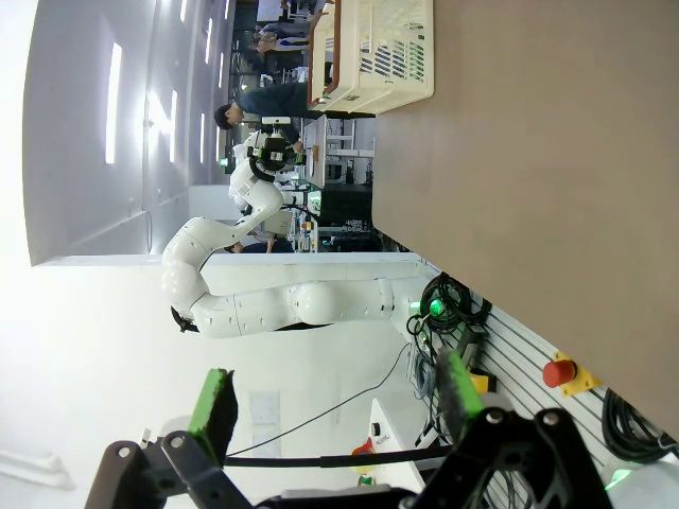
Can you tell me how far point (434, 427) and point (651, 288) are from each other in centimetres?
132.5

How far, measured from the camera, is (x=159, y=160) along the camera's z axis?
398.1 centimetres

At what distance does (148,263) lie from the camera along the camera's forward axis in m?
1.77

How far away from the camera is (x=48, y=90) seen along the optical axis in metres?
1.71

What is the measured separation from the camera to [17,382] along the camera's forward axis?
1732 mm

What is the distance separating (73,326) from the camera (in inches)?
67.80

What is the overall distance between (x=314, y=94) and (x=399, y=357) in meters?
1.53

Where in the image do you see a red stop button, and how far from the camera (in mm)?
(559, 374), 451 mm

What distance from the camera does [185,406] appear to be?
1.91 metres

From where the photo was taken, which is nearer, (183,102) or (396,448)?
(396,448)

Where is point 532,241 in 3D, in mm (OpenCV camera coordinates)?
(253, -25, 460)

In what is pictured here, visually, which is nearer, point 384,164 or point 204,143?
point 384,164

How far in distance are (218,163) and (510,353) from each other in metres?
6.63

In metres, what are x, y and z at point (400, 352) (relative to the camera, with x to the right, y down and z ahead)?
(0.333, 0.500, 2.022)

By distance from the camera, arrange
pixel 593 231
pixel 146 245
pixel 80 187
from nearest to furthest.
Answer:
pixel 593 231 < pixel 80 187 < pixel 146 245

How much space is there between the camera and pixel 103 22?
87.62 inches

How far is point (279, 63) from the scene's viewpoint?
21.399 ft

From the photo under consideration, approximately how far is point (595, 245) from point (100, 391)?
92.53 inches

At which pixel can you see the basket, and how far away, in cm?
(370, 53), 66.3 cm
